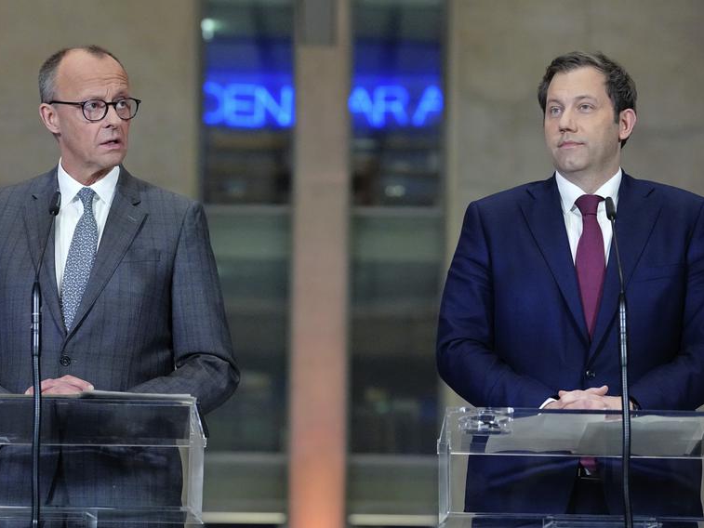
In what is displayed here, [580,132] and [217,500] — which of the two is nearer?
[580,132]

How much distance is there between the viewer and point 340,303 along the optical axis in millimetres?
16544

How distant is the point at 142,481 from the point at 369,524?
1067 cm

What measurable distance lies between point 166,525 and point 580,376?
1.79 m

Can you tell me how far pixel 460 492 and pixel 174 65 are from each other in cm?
1138

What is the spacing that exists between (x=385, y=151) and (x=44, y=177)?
30.5ft

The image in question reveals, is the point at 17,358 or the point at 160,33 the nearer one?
the point at 17,358

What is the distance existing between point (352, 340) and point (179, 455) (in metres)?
11.0

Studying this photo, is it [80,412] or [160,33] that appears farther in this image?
[160,33]

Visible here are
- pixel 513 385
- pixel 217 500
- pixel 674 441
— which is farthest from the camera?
pixel 217 500

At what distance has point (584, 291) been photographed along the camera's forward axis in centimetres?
713

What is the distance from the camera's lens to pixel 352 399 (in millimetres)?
16451

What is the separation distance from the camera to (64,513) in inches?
218

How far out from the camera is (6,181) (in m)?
16.5

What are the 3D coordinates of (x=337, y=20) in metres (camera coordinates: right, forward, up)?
(-0.09, 16.79, 1.49)

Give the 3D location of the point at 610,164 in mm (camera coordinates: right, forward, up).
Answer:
(702, 7465, 272)

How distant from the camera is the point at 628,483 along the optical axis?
5503mm

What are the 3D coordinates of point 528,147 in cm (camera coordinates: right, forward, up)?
(107, 1657, 70)

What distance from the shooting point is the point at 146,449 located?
574cm

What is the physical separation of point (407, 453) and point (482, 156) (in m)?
1.84

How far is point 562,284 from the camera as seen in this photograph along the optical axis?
7.09m

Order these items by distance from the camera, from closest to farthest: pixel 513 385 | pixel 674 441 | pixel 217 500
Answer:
1. pixel 674 441
2. pixel 513 385
3. pixel 217 500

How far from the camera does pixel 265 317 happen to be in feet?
54.6
